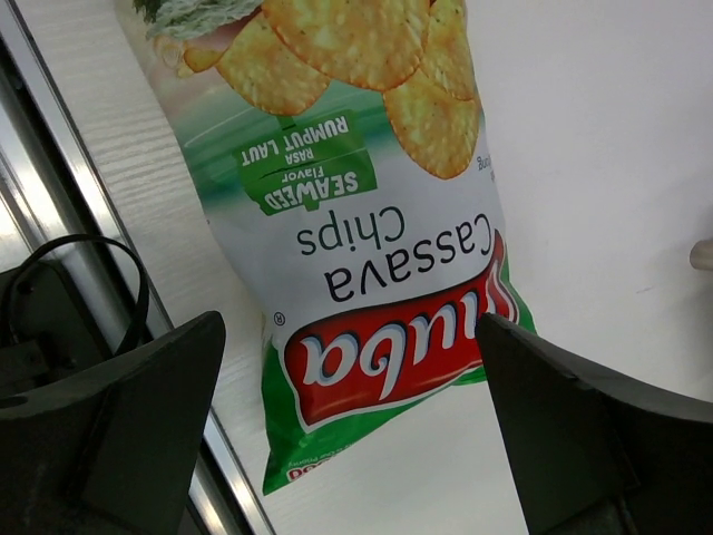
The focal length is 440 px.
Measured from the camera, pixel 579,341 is 31.8 centimeters away.
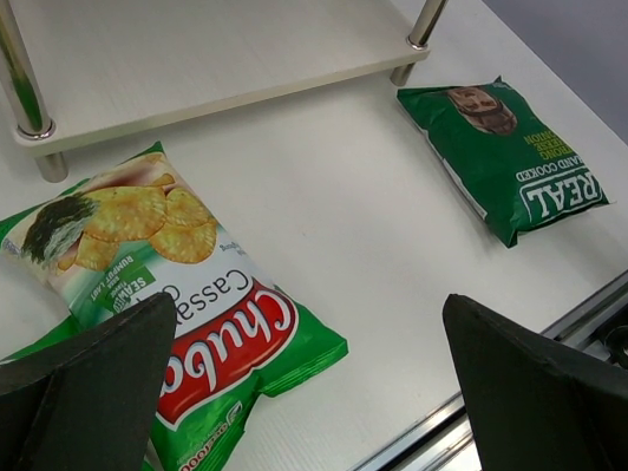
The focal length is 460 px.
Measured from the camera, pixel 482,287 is 50.8 centimeters away.
